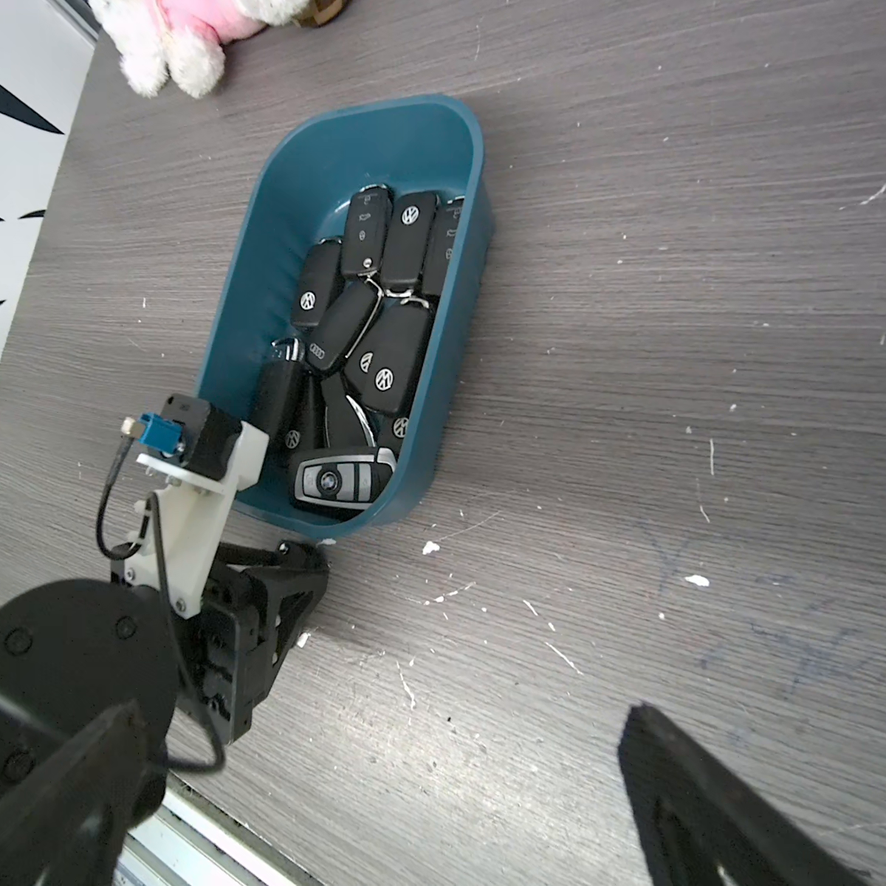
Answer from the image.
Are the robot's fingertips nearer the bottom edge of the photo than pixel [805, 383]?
yes
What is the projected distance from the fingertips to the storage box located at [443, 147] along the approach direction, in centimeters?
roughly 28.7 centimeters
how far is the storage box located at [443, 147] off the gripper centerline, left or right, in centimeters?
right: 2.5 centimeters
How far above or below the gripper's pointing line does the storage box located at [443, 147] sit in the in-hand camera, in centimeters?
up: 10.5 centimeters
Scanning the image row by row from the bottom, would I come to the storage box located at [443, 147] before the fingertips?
no
